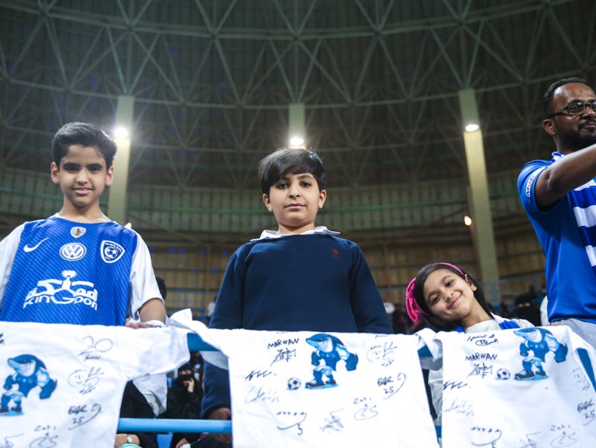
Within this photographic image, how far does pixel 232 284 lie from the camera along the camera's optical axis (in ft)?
7.91

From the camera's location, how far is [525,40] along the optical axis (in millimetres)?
19450

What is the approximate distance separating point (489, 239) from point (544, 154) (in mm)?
9187

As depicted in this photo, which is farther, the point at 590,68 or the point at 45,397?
the point at 590,68

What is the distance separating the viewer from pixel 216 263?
83.8 feet

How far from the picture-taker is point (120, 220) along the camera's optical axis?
16.2 m

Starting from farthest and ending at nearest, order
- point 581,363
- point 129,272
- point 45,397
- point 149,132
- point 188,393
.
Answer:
1. point 149,132
2. point 188,393
3. point 129,272
4. point 581,363
5. point 45,397

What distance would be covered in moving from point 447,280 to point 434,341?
1.02 metres

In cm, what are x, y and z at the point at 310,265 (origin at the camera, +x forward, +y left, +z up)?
(234, -5, -17)

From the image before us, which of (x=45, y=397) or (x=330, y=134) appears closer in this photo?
(x=45, y=397)

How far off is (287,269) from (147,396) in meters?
0.75

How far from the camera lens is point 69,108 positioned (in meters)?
20.6

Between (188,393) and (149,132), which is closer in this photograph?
(188,393)

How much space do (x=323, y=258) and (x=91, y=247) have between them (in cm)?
98

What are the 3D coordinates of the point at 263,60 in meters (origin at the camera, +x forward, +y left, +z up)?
(20.32, 1.24, 5.85)

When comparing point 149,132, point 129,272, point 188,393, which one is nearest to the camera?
point 129,272

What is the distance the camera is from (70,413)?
1575 mm

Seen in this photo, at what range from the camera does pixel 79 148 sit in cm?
250

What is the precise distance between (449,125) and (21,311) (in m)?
22.1

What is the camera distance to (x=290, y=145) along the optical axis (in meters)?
18.9

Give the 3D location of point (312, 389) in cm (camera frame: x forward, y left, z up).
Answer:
(169, -4, -50)

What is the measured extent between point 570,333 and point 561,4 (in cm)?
1902

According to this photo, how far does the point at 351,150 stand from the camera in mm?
23124
